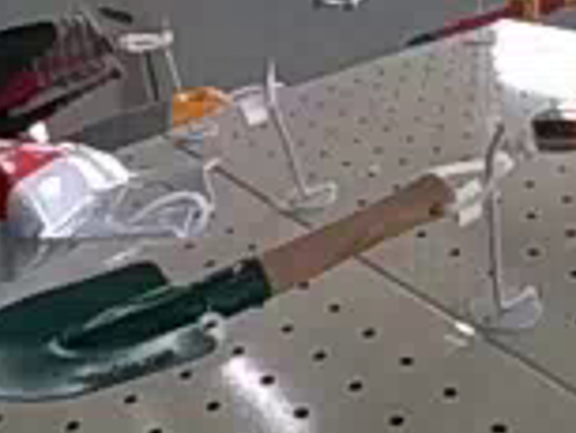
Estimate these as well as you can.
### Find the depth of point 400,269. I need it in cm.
45.3

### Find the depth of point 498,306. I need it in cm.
39.9

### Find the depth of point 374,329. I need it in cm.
40.6

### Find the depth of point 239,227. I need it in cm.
52.1

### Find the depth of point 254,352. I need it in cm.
40.0

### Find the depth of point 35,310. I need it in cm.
29.0

